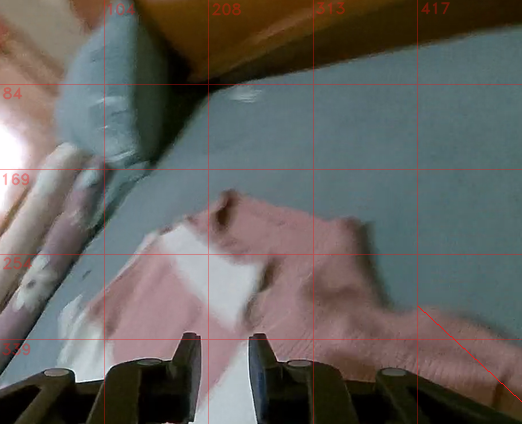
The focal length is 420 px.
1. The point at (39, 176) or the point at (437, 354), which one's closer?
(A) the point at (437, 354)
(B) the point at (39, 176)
(A) the point at (437, 354)
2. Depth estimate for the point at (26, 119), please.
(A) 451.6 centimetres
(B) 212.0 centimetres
(B) 212.0 centimetres
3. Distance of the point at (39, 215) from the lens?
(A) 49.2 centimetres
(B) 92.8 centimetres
(B) 92.8 centimetres
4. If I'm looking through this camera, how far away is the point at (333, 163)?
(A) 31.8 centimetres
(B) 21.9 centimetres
(A) 31.8 centimetres
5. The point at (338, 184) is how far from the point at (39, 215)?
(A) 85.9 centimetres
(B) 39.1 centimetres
(A) 85.9 centimetres
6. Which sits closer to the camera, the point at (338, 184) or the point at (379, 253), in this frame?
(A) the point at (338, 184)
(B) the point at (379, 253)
(B) the point at (379, 253)
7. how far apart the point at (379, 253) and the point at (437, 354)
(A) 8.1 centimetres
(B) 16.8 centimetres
(A) 8.1 centimetres
